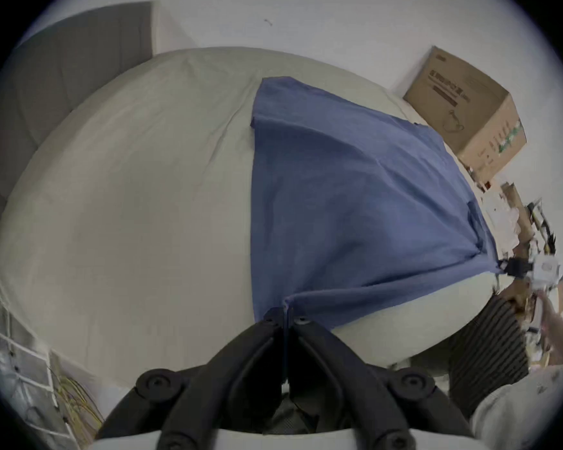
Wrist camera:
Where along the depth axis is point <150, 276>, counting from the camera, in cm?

10.6 cm or so.

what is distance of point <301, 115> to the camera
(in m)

Its depth is about 0.249 m.

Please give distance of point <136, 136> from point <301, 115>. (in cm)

Best guess: 23.5 cm.

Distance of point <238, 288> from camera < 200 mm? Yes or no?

Yes

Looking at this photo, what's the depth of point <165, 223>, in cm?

Looks like 12.8 cm.

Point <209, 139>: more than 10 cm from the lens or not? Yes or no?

Yes

